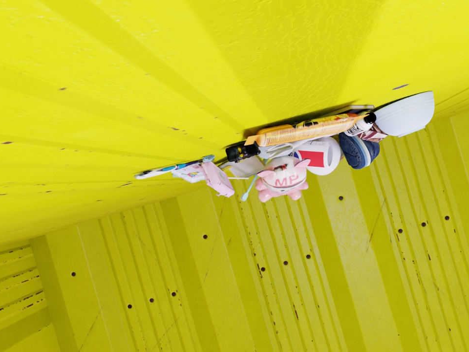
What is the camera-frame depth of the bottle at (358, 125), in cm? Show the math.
Edge pixels: (347, 135), (375, 115)
Physical size across the view ≈ 7.5 cm
Size in pixels = √((375 - 347)² + (135 - 115)²) = 34 px
Focal length ≈ 450 px
Depth = focal length × physical size / size in pixels = 450 × 7.5 / 34 = 99.3 cm
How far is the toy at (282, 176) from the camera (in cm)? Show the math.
Edge pixels: (254, 185), (308, 185)
Physical size across the view ≈ 14.1 cm
Size in pixels = 308 - 254 = 54 px
Depth = focal length × physical size / size in pixels = 450 × 14.1 / 54 = 117.5 cm
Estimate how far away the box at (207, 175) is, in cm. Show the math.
Edge pixels: (172, 170), (233, 194)
Physical size across the view ≈ 16.8 cm
Size in pixels = √((233 - 172)² + (194 - 170)²) = 66 px
Depth = focal length × physical size / size in pixels = 450 × 16.8 / 66 = 114.5 cm
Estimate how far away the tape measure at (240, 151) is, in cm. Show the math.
Edge pixels: (226, 156), (258, 148)
Physical size across the view ≈ 7.1 cm
Size in pixels = √((258 - 226)² + (156 - 148)²) = 33 px
Depth = focal length × physical size / size in pixels = 450 × 7.1 / 33 = 96.8 cm
